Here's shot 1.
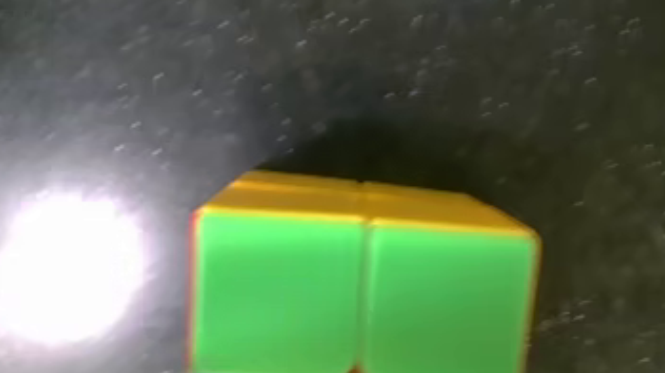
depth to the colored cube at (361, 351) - 89 mm.
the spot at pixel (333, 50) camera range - 138 mm.
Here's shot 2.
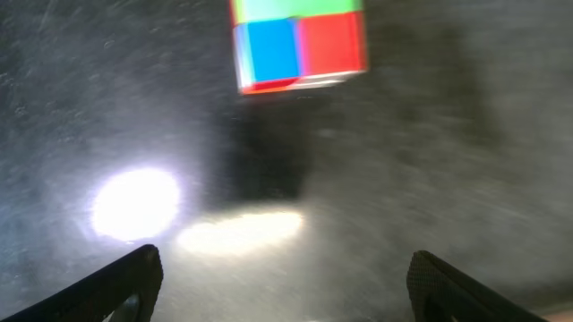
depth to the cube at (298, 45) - 118 mm.
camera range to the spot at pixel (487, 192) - 189 mm.
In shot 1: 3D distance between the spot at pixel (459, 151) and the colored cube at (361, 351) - 65 mm.
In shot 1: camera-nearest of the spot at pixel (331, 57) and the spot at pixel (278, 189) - The spot at pixel (278, 189).
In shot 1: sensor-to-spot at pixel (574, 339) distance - 144 mm.
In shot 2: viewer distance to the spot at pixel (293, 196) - 175 mm.
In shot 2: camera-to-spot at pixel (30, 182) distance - 157 mm.
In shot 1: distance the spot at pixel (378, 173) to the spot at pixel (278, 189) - 35 mm.
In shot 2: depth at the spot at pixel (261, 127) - 168 mm.
